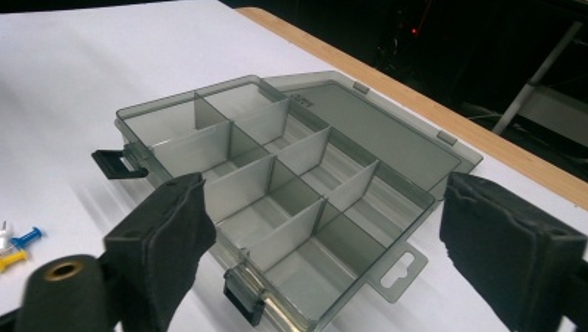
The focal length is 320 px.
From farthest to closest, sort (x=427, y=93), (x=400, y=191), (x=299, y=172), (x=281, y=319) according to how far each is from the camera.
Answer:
(x=427, y=93)
(x=299, y=172)
(x=400, y=191)
(x=281, y=319)

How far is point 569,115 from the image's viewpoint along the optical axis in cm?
129.4

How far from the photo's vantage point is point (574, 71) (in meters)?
1.31

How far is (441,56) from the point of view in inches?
62.48

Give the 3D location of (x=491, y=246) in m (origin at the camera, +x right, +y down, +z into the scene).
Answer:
(0.046, 0.018, 0.073)

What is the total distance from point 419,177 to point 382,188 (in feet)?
0.20

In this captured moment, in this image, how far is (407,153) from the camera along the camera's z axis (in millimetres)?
314

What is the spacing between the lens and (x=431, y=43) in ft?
5.68

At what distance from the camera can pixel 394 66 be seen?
5.938 feet

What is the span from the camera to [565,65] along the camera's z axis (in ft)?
4.24

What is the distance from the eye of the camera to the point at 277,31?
0.56 meters

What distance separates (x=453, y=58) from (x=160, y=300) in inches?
66.20

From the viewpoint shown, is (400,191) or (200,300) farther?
(400,191)

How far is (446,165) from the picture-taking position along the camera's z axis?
309 millimetres

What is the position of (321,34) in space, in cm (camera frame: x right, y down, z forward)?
(12.6, -60.4, 147.3)

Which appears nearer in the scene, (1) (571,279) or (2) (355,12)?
(1) (571,279)

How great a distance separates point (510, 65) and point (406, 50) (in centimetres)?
53.6

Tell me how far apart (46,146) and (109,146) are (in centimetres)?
4.4

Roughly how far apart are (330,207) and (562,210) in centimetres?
25.1

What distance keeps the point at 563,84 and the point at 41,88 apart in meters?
1.76

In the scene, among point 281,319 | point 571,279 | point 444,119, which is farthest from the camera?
point 444,119

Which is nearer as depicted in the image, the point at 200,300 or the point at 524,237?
the point at 524,237

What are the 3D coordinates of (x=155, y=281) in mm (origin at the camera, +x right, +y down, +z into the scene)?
(-26, 22, 60)
